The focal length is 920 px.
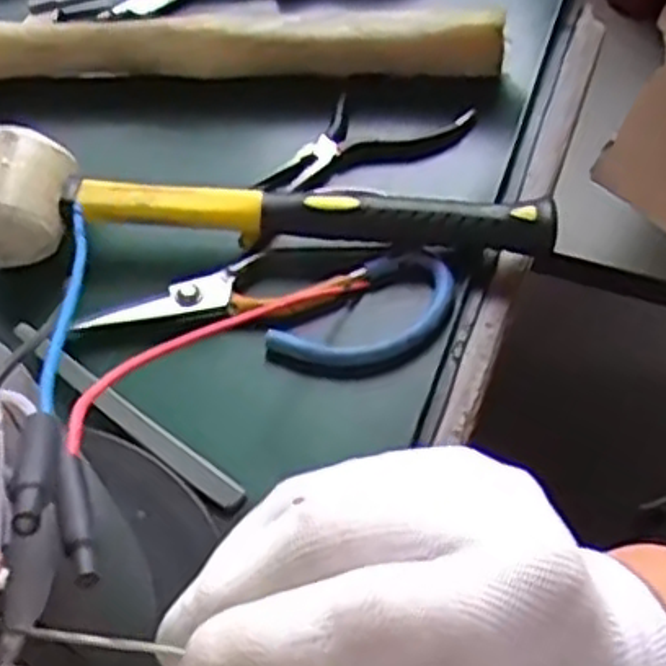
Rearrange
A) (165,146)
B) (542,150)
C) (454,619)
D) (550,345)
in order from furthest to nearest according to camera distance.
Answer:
(550,345) > (165,146) > (542,150) > (454,619)

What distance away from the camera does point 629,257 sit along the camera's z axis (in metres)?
0.64

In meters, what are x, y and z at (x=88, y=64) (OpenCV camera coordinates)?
(-0.139, -0.152, 0.529)

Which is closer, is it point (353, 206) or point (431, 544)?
point (431, 544)

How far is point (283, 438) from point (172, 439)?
47 millimetres

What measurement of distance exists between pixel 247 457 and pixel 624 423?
460 millimetres

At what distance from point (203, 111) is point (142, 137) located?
4.7cm

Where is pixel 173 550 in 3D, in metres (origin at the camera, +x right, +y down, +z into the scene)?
(-0.063, 0.086, 0.364)

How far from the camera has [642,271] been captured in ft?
2.13

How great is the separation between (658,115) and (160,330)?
68.7 cm

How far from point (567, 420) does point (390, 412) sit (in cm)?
40.9

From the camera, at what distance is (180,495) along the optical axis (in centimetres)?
37.9

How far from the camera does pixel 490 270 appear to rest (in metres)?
0.45

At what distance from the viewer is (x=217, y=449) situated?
39.4 cm

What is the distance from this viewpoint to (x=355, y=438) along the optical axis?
0.40m

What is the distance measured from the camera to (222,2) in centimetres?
59.2

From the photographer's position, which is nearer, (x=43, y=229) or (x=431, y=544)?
(x=431, y=544)

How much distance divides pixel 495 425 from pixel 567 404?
0.06 metres

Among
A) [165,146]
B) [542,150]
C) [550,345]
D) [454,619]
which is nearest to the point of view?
[454,619]

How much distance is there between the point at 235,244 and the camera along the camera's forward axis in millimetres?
462

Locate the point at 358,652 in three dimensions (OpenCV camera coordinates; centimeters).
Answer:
(0.5, 6.1, 17.4)

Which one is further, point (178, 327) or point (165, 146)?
point (165, 146)

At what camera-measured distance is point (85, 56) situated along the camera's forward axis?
1.722ft
